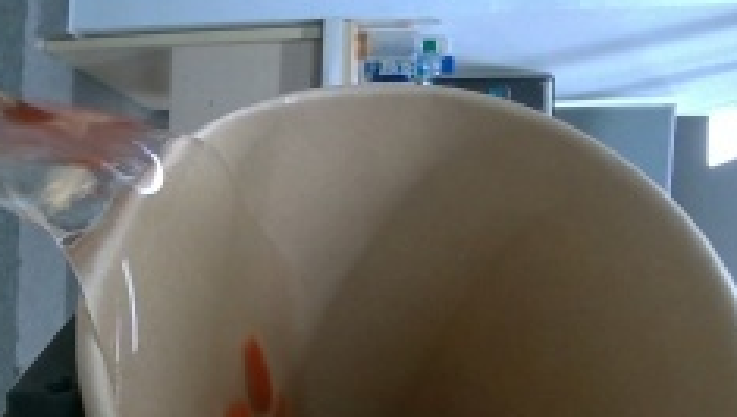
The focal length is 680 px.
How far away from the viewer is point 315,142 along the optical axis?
0.098 metres

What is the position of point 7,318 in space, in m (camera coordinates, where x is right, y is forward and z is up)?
(-0.785, 1.407, -0.238)

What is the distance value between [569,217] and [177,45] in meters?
1.572

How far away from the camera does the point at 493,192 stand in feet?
0.346

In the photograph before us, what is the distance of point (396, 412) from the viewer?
0.473 ft

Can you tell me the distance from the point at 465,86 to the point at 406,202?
1800 millimetres

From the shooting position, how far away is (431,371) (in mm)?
135

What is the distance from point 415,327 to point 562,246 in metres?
0.040

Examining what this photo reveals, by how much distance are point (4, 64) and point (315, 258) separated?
1554 mm

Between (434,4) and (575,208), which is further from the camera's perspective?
(434,4)

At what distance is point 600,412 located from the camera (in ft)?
0.307

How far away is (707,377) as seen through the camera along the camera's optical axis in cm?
7.7

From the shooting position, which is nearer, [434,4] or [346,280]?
[346,280]

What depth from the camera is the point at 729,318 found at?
7.7 cm

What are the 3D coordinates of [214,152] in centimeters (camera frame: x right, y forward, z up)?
(-2.0, 9.0, 0.7)

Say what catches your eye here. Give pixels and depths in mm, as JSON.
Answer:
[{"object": "tipped cup", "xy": [437, 368], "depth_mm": 133}]

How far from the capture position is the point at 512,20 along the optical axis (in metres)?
1.478

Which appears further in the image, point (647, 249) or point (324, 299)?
point (324, 299)
